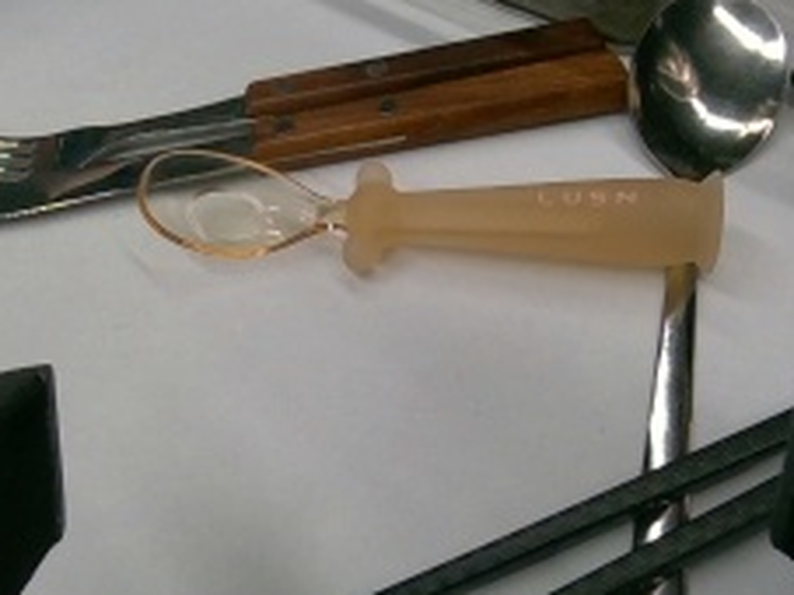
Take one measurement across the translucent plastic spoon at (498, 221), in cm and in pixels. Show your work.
Physical size ~ 13.7 cm
Opposite edges: (141, 204), (717, 232)
Apparent size = sqrt((717 - 141)**2 + (232 - 204)**2) = 577 px
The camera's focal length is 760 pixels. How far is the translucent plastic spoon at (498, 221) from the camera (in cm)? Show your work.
Distance from the camera = focal length * physical size / apparent size = 760 * 13.7 / 577 = 18.0 cm
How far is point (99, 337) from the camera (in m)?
0.174
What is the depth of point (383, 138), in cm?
19.5
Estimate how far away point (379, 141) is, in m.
0.195
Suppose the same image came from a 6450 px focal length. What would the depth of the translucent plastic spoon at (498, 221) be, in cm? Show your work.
Distance from the camera = focal length * physical size / apparent size = 6450 * 13.7 / 577 = 153.1 cm
